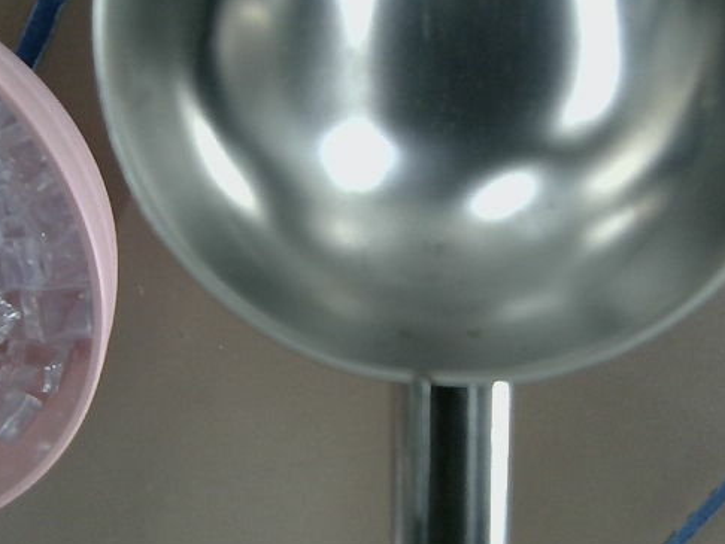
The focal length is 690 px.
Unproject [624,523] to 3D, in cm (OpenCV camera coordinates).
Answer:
(14.1, 13.6, 37.1)

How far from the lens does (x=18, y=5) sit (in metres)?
0.267

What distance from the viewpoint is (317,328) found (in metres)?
0.121

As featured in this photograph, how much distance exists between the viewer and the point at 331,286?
0.127m

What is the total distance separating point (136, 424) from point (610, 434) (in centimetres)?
23.7

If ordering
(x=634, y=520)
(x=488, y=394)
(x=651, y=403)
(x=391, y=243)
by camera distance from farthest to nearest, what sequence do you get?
(x=634, y=520) > (x=651, y=403) > (x=391, y=243) > (x=488, y=394)

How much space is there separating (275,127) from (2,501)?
18.3 cm

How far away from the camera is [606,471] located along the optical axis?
35.7 centimetres

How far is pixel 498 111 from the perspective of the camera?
5.42 inches

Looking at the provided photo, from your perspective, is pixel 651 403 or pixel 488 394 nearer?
pixel 488 394

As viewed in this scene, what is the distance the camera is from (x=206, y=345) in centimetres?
32.5

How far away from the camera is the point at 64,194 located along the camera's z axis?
196mm

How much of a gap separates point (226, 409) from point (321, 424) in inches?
1.86

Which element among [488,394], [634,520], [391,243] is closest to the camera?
[488,394]

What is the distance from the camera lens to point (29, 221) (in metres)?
0.232

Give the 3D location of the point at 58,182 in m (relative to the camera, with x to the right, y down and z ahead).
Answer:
(-0.085, -0.025, 0.195)

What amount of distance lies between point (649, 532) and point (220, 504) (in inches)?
9.10

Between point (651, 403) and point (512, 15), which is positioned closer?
point (512, 15)

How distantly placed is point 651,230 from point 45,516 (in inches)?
13.55

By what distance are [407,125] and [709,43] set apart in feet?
0.216

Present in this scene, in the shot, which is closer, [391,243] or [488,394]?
[488,394]

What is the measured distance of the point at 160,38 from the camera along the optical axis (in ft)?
0.399

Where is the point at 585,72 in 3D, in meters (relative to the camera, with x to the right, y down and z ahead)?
(0.046, -0.041, 0.140)
